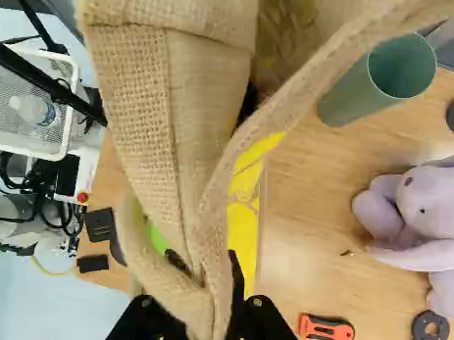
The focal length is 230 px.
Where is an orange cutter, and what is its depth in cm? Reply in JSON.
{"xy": [338, 330], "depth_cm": 47.0}
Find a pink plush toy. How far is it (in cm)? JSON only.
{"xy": [433, 218], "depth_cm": 32.2}
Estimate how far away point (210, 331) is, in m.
0.10
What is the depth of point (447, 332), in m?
0.46
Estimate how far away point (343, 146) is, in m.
0.47
